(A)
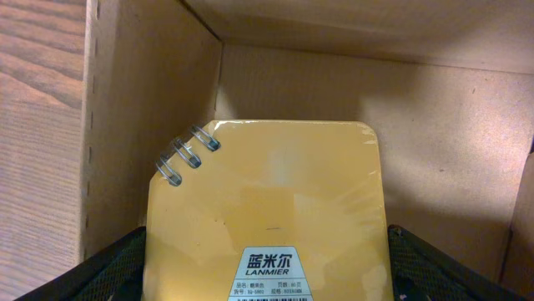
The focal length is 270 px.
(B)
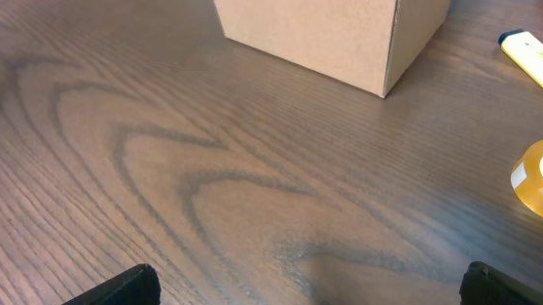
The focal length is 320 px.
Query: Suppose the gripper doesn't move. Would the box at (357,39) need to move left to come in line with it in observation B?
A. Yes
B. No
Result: A
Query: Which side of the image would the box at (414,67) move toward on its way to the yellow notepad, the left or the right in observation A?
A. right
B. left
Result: B
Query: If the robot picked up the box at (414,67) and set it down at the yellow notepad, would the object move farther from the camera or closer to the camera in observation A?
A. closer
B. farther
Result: A
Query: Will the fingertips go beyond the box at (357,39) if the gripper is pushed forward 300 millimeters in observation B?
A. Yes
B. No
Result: A
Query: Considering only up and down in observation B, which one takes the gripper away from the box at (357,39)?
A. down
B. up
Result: A
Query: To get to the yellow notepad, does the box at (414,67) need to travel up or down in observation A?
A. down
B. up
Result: A
